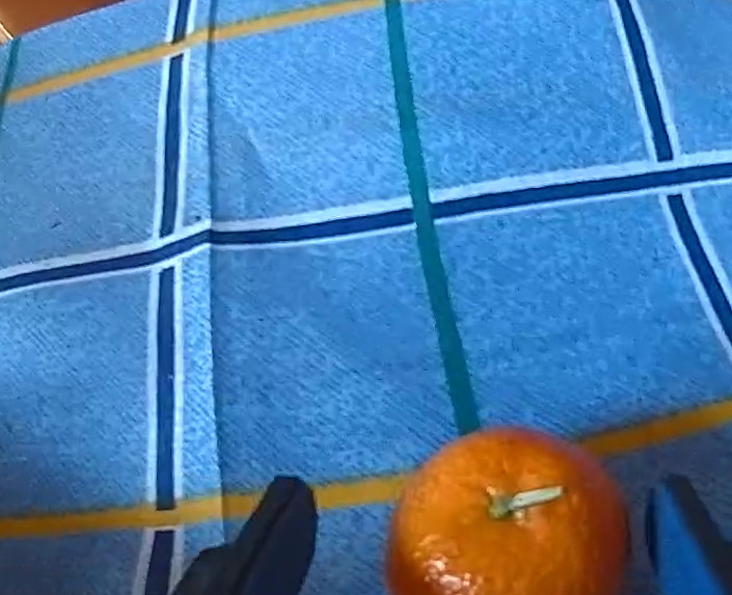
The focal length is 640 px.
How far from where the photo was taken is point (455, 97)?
0.615ft

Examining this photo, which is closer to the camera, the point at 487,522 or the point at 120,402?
the point at 487,522

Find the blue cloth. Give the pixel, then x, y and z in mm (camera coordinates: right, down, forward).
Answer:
[292, 344], at (-19, 12, 163)

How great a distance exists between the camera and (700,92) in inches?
7.05

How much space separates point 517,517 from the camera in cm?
9.5

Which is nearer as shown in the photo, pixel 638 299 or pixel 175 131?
pixel 638 299

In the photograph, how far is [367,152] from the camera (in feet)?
0.614

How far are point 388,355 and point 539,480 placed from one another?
0.216ft

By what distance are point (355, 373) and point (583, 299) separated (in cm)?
6.3

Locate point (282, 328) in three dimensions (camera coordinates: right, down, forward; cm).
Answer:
(-2.2, 0.8, 16.6)

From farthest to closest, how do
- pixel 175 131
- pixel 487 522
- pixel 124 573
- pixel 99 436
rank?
pixel 175 131, pixel 99 436, pixel 124 573, pixel 487 522

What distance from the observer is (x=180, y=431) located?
15.3cm

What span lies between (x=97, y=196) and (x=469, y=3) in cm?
13.7

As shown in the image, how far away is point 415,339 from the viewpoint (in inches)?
6.37

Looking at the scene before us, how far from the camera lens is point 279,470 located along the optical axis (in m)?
0.145

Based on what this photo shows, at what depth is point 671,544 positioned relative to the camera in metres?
0.091

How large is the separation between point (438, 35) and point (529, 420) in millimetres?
125

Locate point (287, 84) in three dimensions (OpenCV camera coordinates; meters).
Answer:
(-0.027, -0.069, 0.198)
